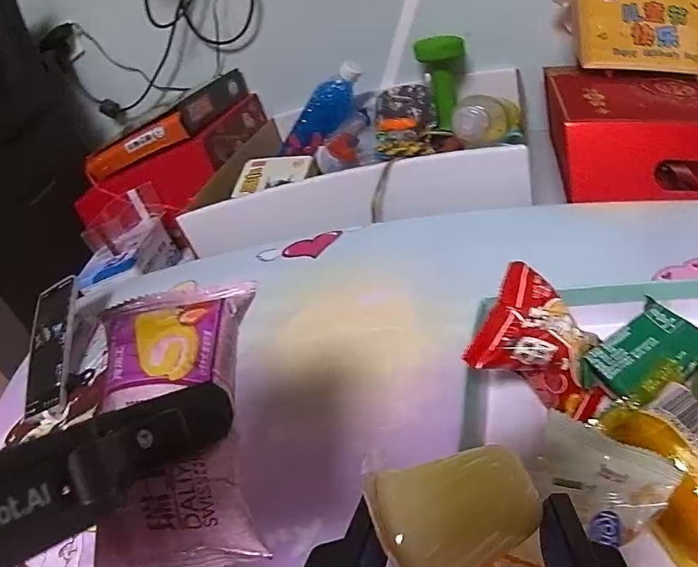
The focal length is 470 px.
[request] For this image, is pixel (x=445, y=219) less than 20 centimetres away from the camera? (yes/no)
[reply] no
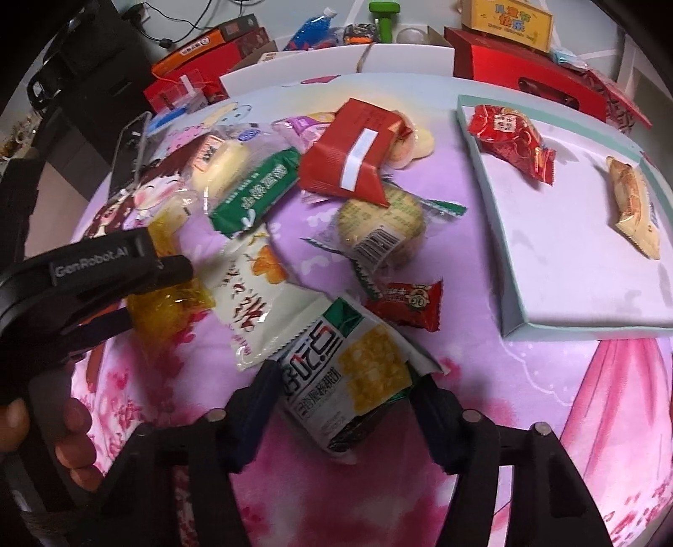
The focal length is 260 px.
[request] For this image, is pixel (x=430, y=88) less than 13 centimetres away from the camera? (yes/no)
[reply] no
